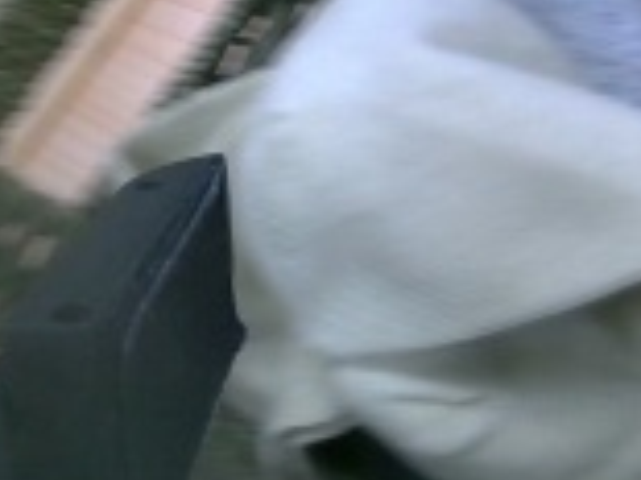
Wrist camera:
The distance of the surface at column 76, row 122 from the surface at column 76, row 444 is about 24.9 centimetres.
The surface at column 76, row 122 has a depth from the camera of 30.7 centimetres.
When the surface at column 299, row 109 and the surface at column 324, row 407 are compared by distance to the camera, the closer is the surface at column 299, row 109.
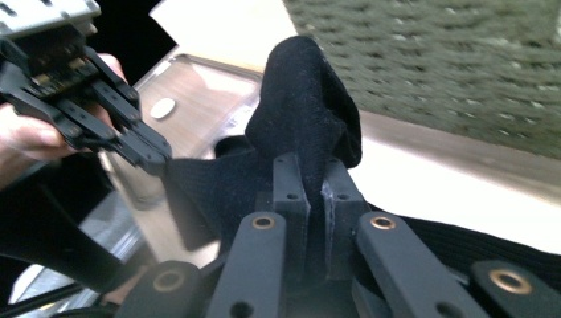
The distance of the surface at column 215, row 76 from the surface at column 447, row 105 is about 31.1 centimetres.
The surface at column 98, row 216 has a depth from the camera of 153.4 centimetres.
When the surface at column 428, row 47 and the surface at column 215, row 76 are compared by distance to the camera, the closer is the surface at column 428, row 47.
